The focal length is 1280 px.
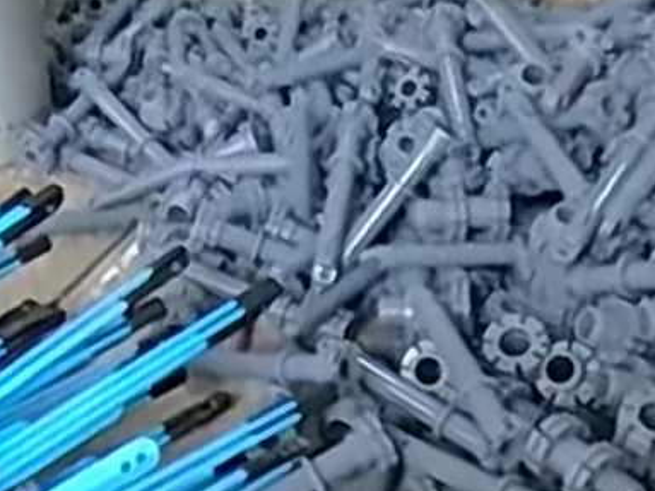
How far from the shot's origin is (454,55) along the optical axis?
2.052 ft

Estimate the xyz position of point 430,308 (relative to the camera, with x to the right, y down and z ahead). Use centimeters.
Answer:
(4.1, 2.5, 51.9)

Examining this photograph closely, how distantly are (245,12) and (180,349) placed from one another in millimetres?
434

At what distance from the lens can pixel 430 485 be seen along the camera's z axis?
0.467 m

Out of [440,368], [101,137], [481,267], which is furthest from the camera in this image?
[101,137]

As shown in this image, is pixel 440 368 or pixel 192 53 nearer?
pixel 440 368

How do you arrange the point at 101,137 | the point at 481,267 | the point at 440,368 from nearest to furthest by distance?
the point at 440,368, the point at 481,267, the point at 101,137

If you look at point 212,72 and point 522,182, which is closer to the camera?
point 522,182

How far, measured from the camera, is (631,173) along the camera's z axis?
0.508 meters

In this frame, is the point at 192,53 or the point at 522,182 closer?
the point at 522,182

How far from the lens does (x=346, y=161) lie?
1.911ft

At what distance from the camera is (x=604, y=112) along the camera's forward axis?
53.0 cm

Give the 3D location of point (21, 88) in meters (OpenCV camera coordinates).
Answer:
(-0.167, -0.086, 0.686)

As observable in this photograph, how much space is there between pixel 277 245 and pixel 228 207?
0.064m

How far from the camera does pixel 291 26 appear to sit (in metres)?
0.730

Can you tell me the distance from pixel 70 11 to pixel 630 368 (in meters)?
0.494

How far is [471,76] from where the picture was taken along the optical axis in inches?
24.33

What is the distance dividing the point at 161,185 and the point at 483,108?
16.9cm

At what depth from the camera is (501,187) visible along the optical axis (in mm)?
571

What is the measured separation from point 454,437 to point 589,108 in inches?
5.93

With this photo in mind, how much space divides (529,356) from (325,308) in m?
0.101

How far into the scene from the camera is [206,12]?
0.824 metres

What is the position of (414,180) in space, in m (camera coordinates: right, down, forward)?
(0.038, -0.028, 0.560)
